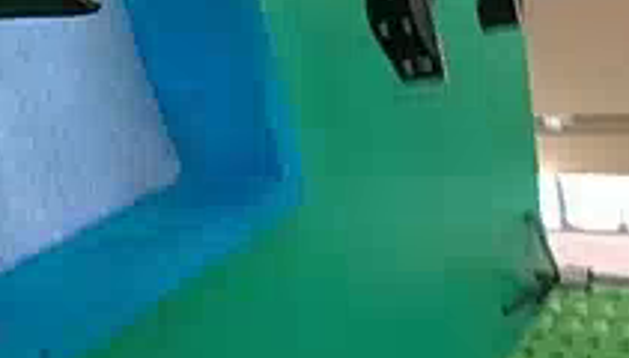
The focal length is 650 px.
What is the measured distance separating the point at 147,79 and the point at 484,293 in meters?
0.634

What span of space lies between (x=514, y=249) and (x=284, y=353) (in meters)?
0.566

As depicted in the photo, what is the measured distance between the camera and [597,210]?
10.001 ft

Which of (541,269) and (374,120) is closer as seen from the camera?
(374,120)

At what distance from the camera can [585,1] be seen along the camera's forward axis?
237.5 cm

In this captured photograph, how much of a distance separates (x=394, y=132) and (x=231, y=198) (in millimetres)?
345

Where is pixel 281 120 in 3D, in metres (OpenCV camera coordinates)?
(-0.020, -0.038, 0.446)

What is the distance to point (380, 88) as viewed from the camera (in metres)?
0.723

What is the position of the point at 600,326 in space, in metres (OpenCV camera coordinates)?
(0.483, 0.247, 1.015)

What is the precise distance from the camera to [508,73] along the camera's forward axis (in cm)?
101.7

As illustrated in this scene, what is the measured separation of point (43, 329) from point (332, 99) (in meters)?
0.396

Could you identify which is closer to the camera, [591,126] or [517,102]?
[517,102]

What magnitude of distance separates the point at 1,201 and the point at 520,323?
0.872m

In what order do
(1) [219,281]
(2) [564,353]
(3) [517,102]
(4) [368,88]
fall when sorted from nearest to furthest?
(1) [219,281] < (4) [368,88] < (2) [564,353] < (3) [517,102]

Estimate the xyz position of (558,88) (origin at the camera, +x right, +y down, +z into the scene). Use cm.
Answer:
(97.1, -36.4, 249.7)

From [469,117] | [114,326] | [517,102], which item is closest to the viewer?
[114,326]

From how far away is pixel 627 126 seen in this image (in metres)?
2.352

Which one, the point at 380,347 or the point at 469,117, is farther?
the point at 469,117

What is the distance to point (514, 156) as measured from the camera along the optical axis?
103.0 cm

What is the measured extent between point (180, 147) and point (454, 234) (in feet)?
1.572

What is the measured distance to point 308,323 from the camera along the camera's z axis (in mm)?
619

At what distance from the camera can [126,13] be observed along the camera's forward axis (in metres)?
0.463

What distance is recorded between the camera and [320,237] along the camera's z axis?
25.01 inches
